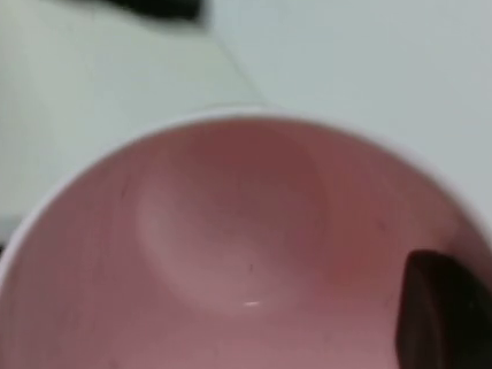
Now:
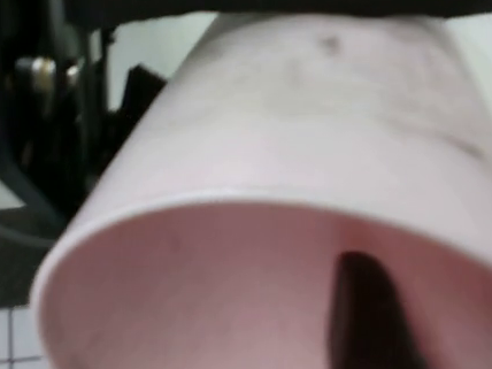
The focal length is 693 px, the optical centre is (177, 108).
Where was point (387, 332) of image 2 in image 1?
on the gripper
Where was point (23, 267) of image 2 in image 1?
out of view
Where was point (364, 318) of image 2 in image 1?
on the gripper
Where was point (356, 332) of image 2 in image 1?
on the gripper
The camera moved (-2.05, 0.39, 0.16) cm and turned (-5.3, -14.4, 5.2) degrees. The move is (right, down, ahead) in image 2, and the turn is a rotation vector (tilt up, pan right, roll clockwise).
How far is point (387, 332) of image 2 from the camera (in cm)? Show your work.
Match in image 1: it moves with the camera, so can't triangulate
Depth by eye ≈ 8.6 cm
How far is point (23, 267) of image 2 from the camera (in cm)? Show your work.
Match in image 1: out of view, so can't triangulate
Depth by eye ≈ 155.1 cm
